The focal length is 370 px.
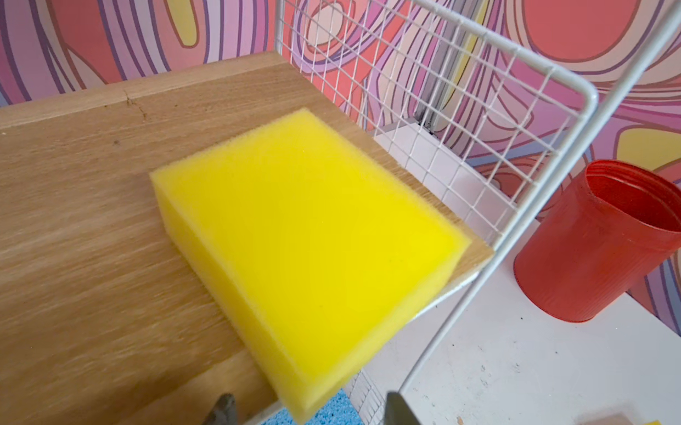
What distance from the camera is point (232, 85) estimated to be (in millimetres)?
222

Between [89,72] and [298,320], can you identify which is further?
[89,72]

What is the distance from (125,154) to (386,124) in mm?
607

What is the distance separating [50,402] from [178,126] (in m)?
0.129

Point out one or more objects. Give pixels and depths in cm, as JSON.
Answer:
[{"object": "yellow sponge", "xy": [309, 254], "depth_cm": 11.0}]

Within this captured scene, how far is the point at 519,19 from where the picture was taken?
0.581m

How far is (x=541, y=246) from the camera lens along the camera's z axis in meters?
0.464

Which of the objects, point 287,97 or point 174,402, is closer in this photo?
point 174,402

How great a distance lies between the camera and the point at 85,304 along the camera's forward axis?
4.67 inches

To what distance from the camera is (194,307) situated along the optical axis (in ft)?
0.408

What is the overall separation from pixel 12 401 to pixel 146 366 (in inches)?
1.40

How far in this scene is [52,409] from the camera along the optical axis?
0.098 metres

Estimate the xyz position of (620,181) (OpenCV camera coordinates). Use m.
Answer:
(0.316, -0.033, 0.448)

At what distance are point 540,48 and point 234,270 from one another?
2.035ft

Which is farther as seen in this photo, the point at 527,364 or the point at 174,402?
the point at 527,364

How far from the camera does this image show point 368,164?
141 mm

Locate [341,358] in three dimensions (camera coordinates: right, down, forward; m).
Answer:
(0.000, 0.033, 0.092)

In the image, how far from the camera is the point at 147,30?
38.1cm
